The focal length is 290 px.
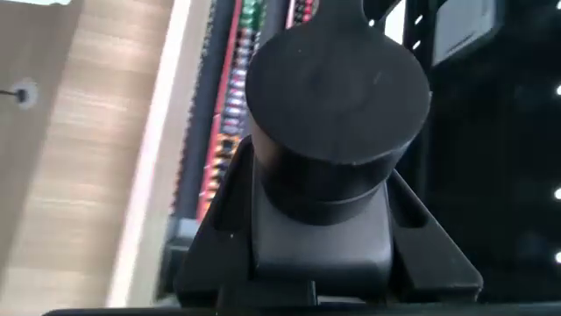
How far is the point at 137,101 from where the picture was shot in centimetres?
62.0

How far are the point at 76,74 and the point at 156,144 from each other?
1.092ft

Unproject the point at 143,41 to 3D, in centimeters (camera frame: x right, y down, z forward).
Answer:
(-31.2, -26.1, 64.6)

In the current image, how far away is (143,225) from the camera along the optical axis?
439 millimetres

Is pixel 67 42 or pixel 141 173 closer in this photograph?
pixel 141 173

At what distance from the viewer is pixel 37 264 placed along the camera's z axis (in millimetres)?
555

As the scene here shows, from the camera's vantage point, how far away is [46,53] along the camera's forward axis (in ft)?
1.792

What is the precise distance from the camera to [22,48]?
490mm

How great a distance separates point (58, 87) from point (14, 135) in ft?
0.465

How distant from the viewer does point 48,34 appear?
0.542m

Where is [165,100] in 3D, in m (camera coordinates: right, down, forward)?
(-0.186, -0.091, 0.462)

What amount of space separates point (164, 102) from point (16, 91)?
27.2 cm

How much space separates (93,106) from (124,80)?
85 mm

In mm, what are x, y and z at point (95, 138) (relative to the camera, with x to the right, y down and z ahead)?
(-386, -38, 595)

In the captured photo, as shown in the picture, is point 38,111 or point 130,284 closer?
point 130,284

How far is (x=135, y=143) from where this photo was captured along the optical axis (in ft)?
1.984

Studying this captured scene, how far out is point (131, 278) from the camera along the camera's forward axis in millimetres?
424

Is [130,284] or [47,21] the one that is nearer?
[130,284]

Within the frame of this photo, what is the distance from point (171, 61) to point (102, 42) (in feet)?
0.923

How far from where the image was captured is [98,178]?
1.916ft

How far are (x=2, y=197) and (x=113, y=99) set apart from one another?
26.0cm
